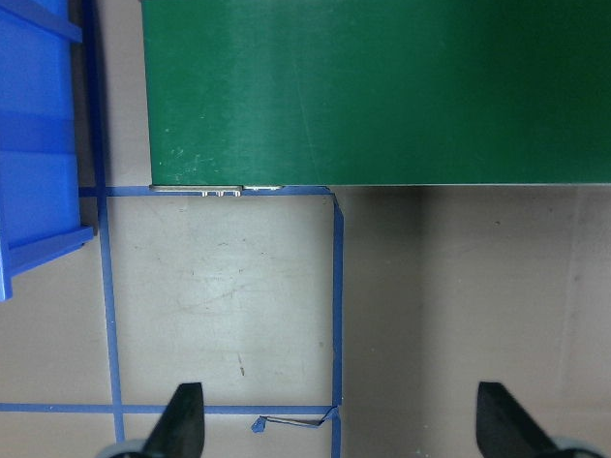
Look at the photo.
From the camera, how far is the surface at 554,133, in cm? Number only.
36.8
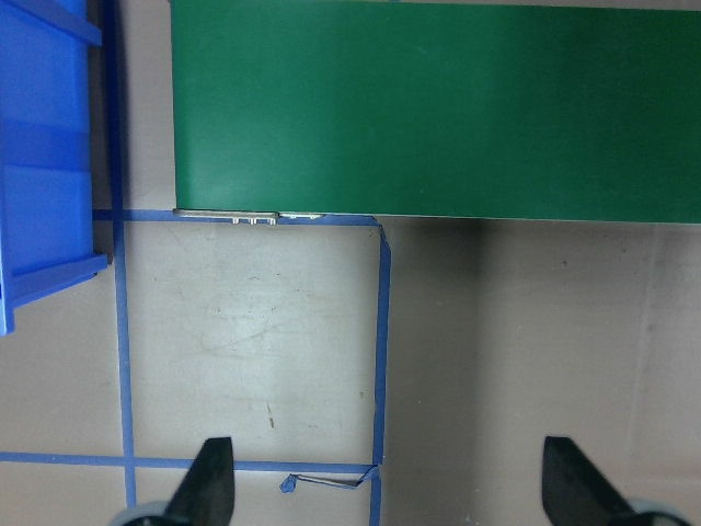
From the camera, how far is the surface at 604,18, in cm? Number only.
35.8
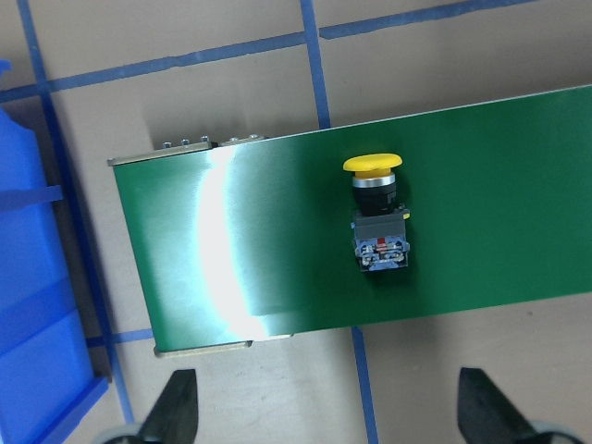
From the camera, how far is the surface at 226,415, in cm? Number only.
43.1
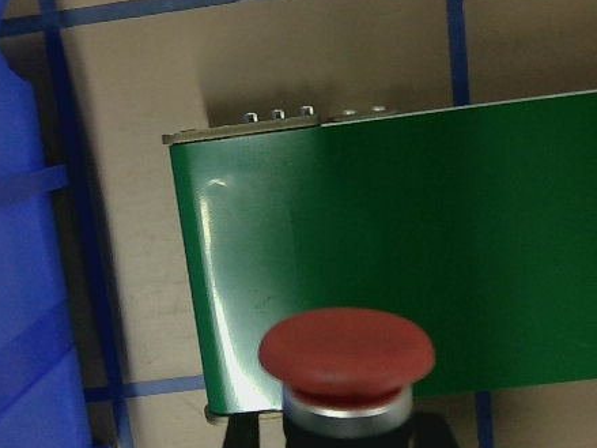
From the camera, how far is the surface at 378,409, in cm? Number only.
13.9
